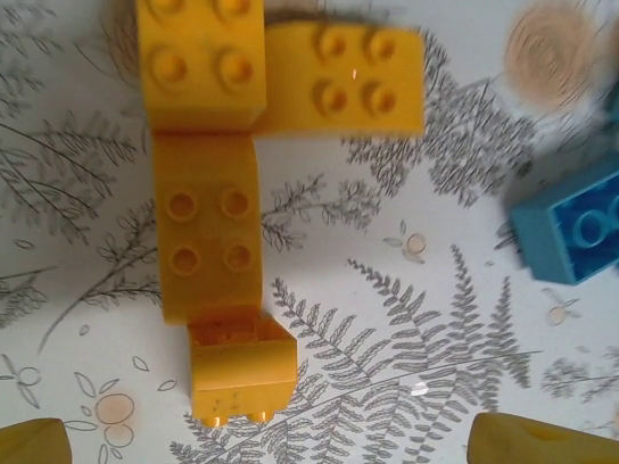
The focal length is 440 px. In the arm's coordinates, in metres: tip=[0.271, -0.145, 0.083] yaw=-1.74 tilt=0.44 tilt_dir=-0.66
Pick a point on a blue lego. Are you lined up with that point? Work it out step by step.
Blue lego: at (568, 224)
Going straight down, the gripper lands at: (240, 383)
Offset right in the image ≈ 0.122 m
Offset up in the image ≈ 0.046 m
Image right, in the arm's axes = (cos(yaw), sin(yaw)) = (cos(-1.74), sin(-1.74)) = (-0.168, -0.986)
Image up, in the arm's axes = (-sin(yaw), cos(yaw)) = (0.986, -0.168)
Move = offset right · image right + offset up · image up = 0.122 · (-0.168, -0.986) + 0.046 · (0.986, -0.168) = (0.025, -0.128) m
New position = tip + move = (0.271, -0.145) + (0.025, -0.128) = (0.296, -0.273) m
Distance to move = √(0.025² + (-0.128)²) = 0.130 m
Lined up (within 0.02 m)? 0.130 ≥ 0.02, so no
